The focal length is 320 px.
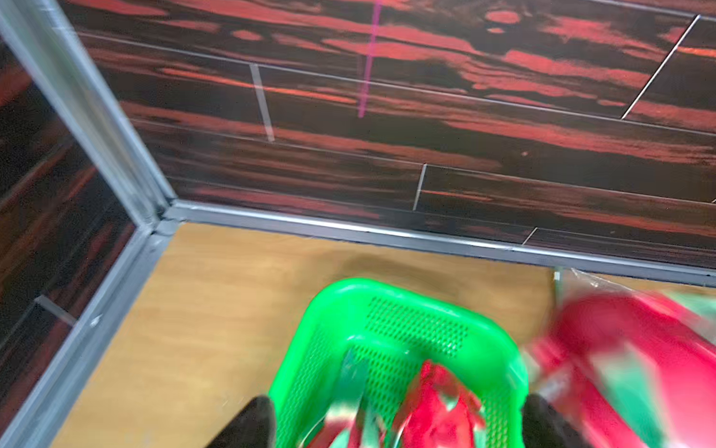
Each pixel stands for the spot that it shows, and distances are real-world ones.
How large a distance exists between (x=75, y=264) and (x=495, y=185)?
61.2 cm

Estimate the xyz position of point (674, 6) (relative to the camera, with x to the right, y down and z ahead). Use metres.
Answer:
(0.288, -0.185, 0.267)

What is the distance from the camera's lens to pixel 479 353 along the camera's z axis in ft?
1.263

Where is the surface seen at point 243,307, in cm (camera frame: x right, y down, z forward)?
(-16.6, 11.5, 49.3)

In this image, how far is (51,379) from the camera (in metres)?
0.454

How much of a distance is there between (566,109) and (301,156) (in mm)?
347

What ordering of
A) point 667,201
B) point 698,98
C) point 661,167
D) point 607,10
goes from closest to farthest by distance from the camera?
point 607,10 < point 698,98 < point 661,167 < point 667,201

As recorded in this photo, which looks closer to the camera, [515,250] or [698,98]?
[698,98]

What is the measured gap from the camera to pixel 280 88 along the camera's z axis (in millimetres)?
395

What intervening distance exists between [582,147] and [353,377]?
1.319 feet

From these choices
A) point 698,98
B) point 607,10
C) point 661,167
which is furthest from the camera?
point 661,167

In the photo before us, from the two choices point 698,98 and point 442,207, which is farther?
point 442,207

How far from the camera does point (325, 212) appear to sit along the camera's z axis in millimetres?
573

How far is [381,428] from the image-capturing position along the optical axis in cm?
34.3

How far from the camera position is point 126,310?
1.635 feet

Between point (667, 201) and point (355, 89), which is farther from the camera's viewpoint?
point (667, 201)

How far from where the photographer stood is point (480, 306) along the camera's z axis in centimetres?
49.9

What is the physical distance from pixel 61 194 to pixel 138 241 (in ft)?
0.423

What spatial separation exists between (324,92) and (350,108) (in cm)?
3.5

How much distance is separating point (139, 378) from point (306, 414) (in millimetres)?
224

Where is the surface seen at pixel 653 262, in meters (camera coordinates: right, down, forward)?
(0.576, 0.069, 0.571)

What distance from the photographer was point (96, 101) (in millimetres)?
454

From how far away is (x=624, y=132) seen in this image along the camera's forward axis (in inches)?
14.59
